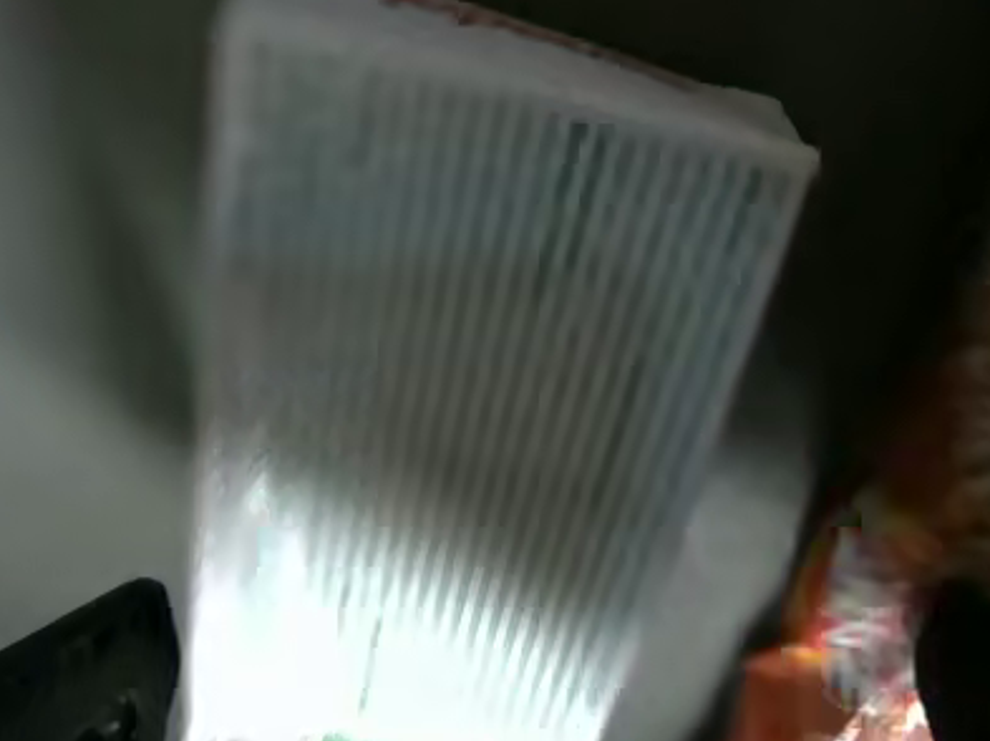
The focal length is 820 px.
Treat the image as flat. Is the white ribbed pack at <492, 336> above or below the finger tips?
Above
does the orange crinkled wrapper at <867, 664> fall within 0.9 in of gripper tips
No
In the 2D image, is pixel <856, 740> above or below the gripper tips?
Below
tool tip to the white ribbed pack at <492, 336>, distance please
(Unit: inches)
1.5 in
